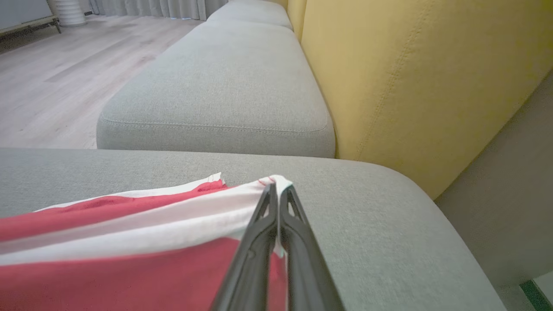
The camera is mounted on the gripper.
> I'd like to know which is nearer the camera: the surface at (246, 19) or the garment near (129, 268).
the garment near (129, 268)
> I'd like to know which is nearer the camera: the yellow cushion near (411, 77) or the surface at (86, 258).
the surface at (86, 258)
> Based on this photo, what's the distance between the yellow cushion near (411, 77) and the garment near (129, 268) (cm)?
44.9 cm
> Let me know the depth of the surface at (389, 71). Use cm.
36.1 cm
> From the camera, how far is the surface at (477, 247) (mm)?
472 mm
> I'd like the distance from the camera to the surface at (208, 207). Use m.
0.196 m
